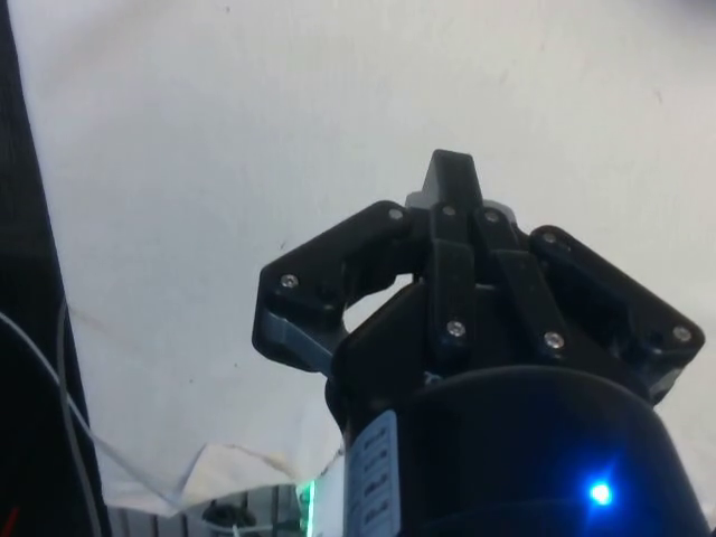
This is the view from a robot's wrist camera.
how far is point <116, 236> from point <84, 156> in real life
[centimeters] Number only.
8.4
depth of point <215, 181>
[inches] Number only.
24.2
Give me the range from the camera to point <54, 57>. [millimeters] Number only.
553
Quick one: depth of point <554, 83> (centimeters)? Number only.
55.9
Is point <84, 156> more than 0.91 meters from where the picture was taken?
no
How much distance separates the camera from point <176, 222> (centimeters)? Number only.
64.1
